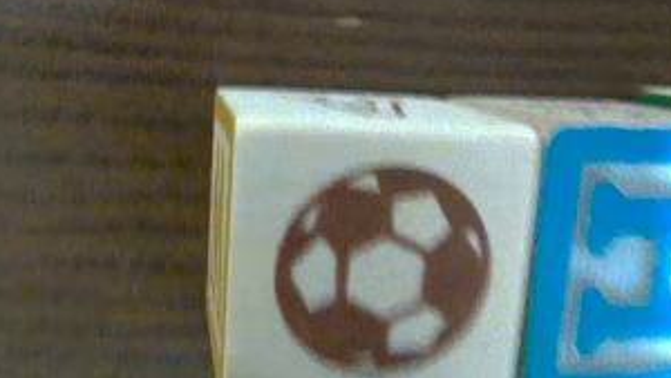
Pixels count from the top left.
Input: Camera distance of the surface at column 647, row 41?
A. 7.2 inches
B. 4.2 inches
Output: B.
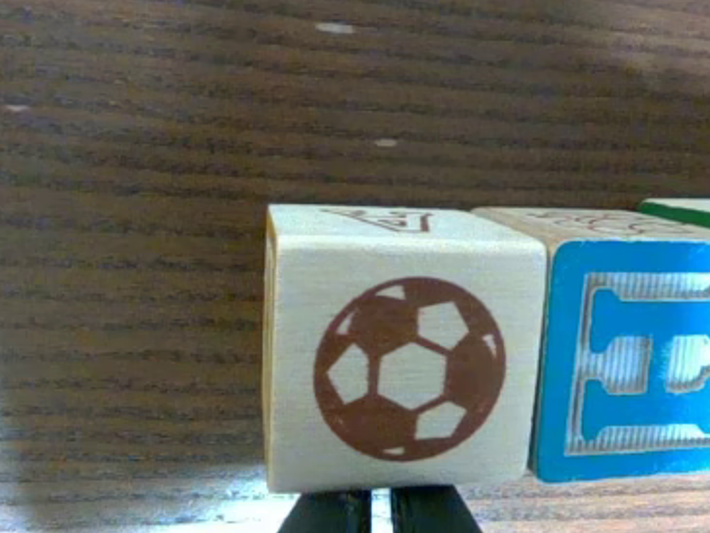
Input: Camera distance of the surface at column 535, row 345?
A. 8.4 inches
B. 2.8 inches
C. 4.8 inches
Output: B.
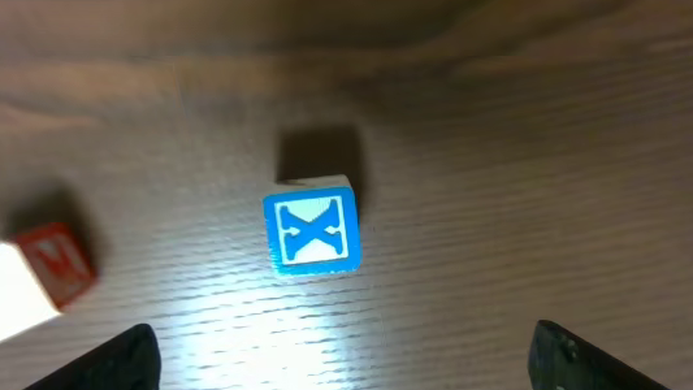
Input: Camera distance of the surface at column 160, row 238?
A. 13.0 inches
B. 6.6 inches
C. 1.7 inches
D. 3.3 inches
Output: B.
